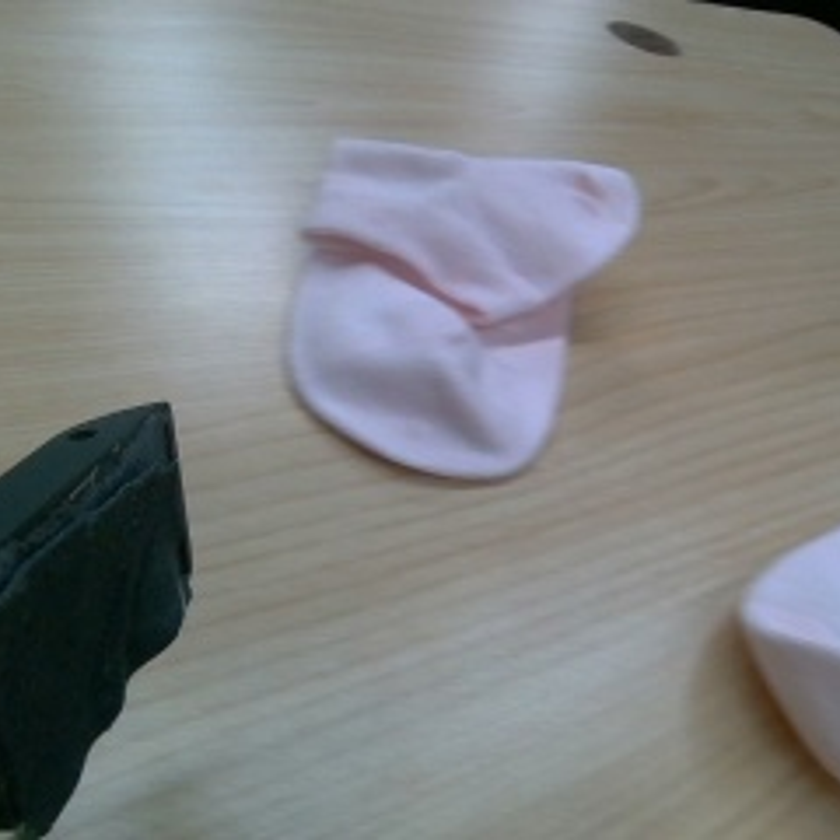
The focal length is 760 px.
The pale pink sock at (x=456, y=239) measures 0.076m across.
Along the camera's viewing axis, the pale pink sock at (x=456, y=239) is 0.210m out.
